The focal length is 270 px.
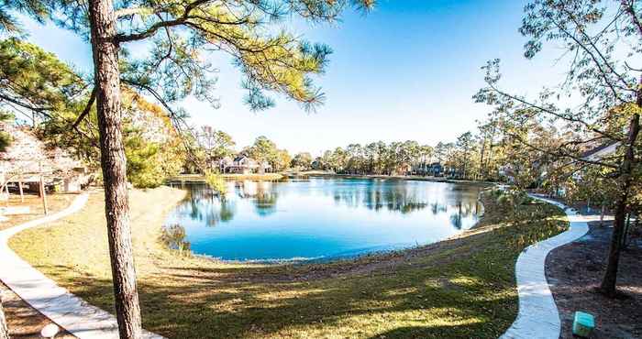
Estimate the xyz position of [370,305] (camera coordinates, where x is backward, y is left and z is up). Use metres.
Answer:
(-5.09, -0.94, -2.61)

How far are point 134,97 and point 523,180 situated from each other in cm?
672

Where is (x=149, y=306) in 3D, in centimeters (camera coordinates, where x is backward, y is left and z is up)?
(-507, 328, -262)

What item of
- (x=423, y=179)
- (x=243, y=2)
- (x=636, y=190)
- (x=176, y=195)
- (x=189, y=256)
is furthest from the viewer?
(x=423, y=179)

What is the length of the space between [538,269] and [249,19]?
30.3ft

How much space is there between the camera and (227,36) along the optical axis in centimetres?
329

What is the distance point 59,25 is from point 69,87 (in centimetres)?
91

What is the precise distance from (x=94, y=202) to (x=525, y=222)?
2156 cm

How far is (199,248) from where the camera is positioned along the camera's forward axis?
12.9 meters

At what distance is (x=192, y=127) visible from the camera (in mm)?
3887

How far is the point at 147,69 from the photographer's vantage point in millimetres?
3709

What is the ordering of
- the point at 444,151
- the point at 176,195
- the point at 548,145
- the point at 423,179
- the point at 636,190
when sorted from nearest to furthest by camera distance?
the point at 636,190, the point at 548,145, the point at 176,195, the point at 423,179, the point at 444,151

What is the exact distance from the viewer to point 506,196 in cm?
500

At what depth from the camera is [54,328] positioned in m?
3.38

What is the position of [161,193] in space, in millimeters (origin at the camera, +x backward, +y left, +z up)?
(-27734, 16608, -2537)

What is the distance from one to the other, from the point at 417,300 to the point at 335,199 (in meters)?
23.2

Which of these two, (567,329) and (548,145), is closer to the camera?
(567,329)

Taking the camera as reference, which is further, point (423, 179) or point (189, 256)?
point (423, 179)

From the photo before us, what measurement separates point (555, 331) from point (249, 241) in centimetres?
1230

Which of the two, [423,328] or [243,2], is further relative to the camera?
[423,328]

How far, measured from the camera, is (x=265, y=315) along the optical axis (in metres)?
4.76

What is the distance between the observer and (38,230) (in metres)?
9.92

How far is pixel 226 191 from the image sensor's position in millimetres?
4316
